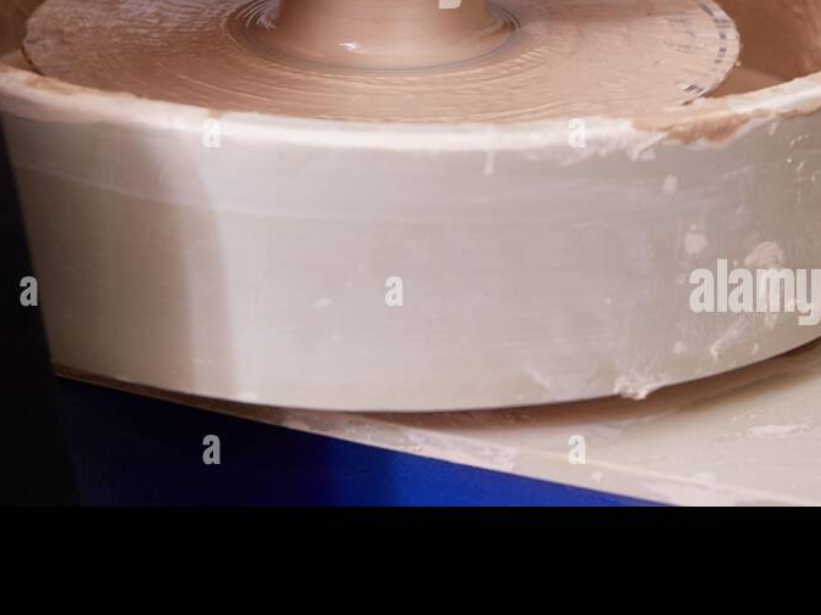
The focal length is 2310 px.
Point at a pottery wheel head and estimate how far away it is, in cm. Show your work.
Pixel: (384, 35)
Edge pixels: (29, 29), (738, 49)
Apparent size = sqrt((738 - 29)^2 + (49 - 29)^2) = 709 px
Actual size: about 31.1 cm
Distance from the camera = focal length * actual size / apparent size = 2310 * 31.1 / 709 = 101.3 cm
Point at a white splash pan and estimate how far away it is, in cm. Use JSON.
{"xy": [474, 199], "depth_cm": 81.6}
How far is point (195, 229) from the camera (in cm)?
83.0
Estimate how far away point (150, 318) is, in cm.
84.8
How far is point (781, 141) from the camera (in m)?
0.84
